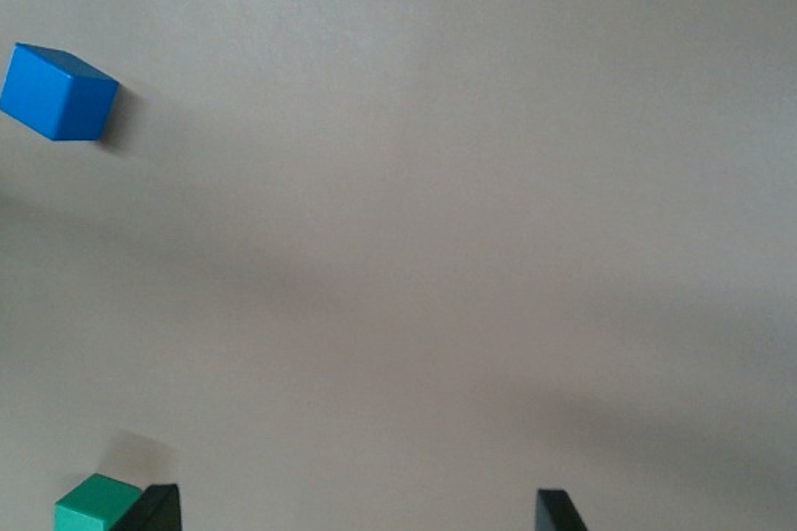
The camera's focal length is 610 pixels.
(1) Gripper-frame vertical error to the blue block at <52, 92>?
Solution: 0.161 m up.
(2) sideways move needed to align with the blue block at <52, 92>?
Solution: 0.231 m to the left.
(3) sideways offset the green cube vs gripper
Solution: 0.250 m to the left.
